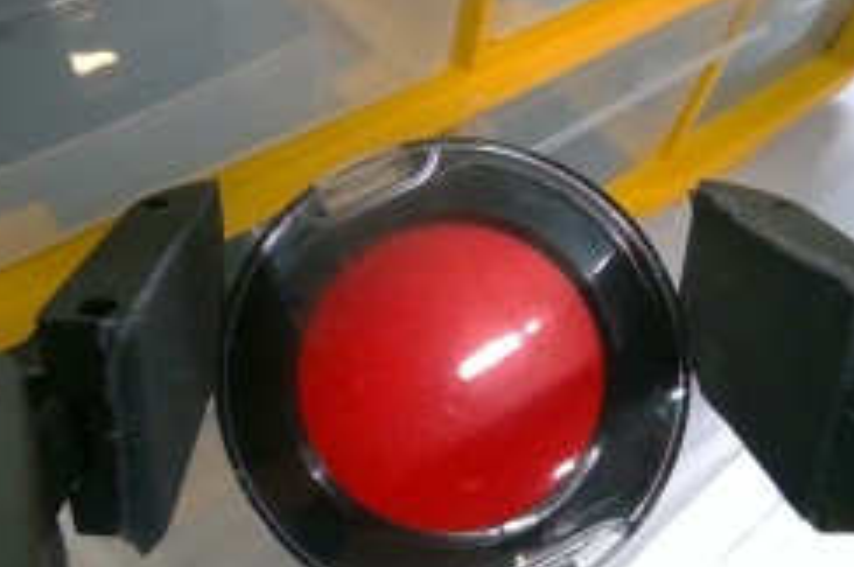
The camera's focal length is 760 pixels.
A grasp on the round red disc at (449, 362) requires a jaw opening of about 3 centimetres.
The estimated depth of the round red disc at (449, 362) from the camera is 9 centimetres.
